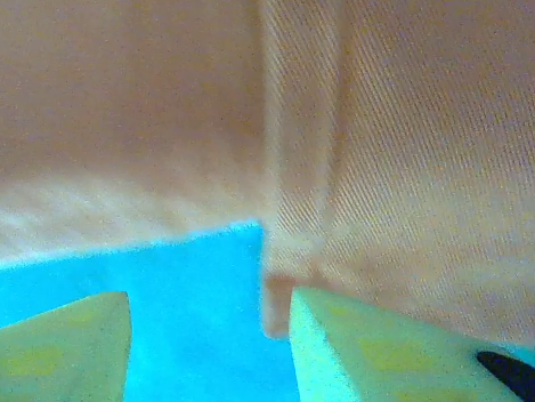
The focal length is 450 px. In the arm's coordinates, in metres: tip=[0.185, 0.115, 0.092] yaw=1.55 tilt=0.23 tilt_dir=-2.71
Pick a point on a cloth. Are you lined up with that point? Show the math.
Cloth: at (291, 90)
Where the gripper would land: (228, 198)
Gap right in the image ~ 0.021 m
Gap up in the image ~ 0.037 m
Image right, in the arm's axes = (cos(yaw), sin(yaw)) = (cos(1.55), sin(1.55)) = (0.021, 1.000)
Image up, in the arm's axes = (-sin(yaw), cos(yaw)) = (-1.000, 0.021)
Move = gap right * image right + gap up * image up = 0.021 * (0.021, 1.000) + 0.037 * (-1.000, 0.021) = (-0.037, 0.022) m
Goal = tip + move = (0.185, 0.115) + (-0.037, 0.022) = (0.148, 0.137) m
Distance to move = sqrt((-0.037)**2 + 0.022**2) = 0.043 m
Lined up (within 0.02 m)? 0.043 >= 0.02, so no
